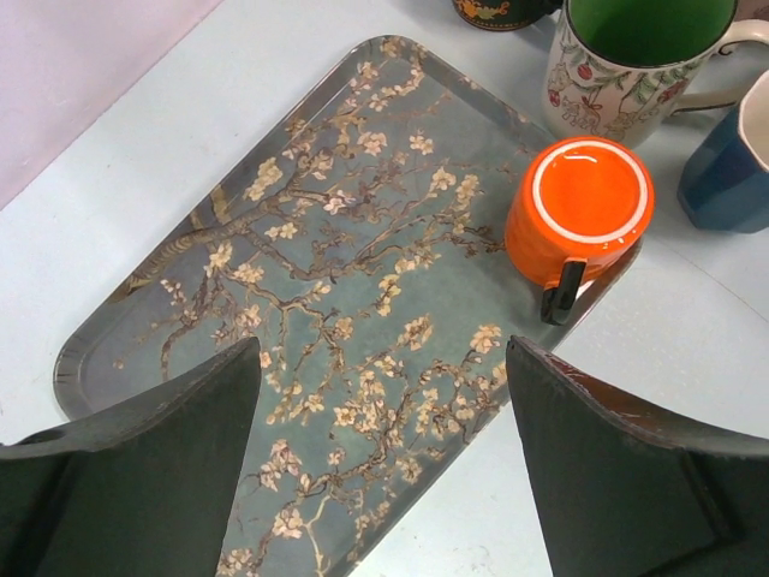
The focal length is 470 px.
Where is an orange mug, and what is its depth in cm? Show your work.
Position in the image: (583, 204)
Endpoints: (521, 273), (629, 150)
Apparent span = √((629 − 521)² + (273 − 150)²) = 164 px
True span ≈ 11.2 cm
Depth = focal length × true span / apparent span = 470 × 11.2 / 164 = 32.1 cm
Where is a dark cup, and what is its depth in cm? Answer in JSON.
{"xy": [500, 23], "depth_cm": 41.9}
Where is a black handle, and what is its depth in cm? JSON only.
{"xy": [559, 299], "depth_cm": 31.4}
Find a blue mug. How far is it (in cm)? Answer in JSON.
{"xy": [725, 179], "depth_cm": 29.5}
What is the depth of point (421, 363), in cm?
37.1
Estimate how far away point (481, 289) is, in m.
0.376
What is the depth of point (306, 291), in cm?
39.8
